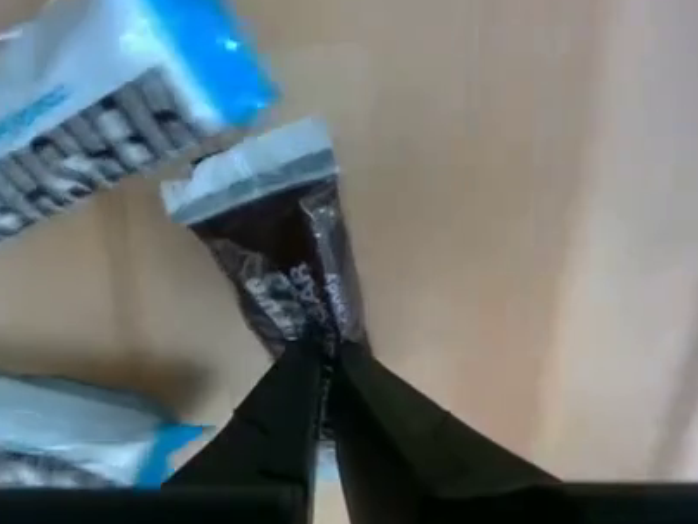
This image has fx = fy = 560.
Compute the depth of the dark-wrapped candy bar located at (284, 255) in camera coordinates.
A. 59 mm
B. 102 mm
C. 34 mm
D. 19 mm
B
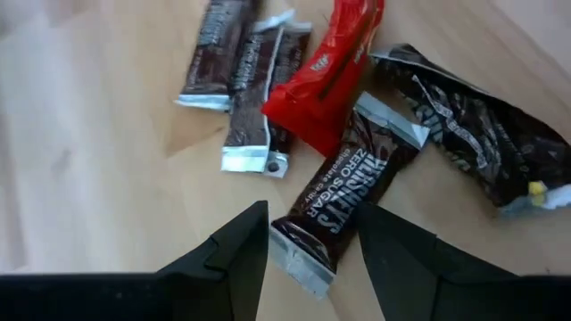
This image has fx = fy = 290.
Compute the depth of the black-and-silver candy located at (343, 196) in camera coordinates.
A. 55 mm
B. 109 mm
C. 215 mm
B
